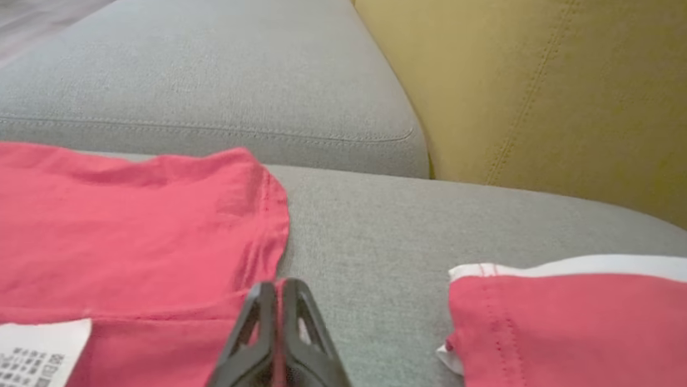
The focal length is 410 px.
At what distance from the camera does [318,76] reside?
21.04 inches

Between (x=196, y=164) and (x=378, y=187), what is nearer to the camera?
(x=196, y=164)

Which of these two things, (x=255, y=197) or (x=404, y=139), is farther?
(x=404, y=139)

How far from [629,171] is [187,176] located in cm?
41.0

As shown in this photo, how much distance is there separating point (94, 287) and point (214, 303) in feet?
0.174

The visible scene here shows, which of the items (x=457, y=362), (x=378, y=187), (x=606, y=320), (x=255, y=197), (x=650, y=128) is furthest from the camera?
(x=650, y=128)

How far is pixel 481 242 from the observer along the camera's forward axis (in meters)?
0.250

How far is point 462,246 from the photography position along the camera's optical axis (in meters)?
0.242

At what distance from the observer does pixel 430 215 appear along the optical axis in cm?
27.1

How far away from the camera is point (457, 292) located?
155 millimetres

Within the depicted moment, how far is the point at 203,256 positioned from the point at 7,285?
82 mm

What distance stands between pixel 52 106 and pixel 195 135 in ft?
0.514

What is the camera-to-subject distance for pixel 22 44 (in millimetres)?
1663

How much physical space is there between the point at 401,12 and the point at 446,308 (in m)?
0.690

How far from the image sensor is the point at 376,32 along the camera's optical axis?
0.939 m

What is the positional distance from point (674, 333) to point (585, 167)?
0.345 metres

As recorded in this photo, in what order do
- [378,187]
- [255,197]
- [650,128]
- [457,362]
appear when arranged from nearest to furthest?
[457,362], [255,197], [378,187], [650,128]

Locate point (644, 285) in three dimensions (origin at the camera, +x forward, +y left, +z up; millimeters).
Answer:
(141, -94, -30)

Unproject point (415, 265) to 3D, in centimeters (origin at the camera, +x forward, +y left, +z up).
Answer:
(21.5, -3.6, -3.7)

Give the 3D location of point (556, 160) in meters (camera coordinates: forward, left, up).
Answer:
(0.429, -0.197, 0.028)

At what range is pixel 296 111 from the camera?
0.458 metres

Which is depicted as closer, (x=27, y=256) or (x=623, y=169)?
(x=27, y=256)

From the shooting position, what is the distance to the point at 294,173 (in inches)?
11.99
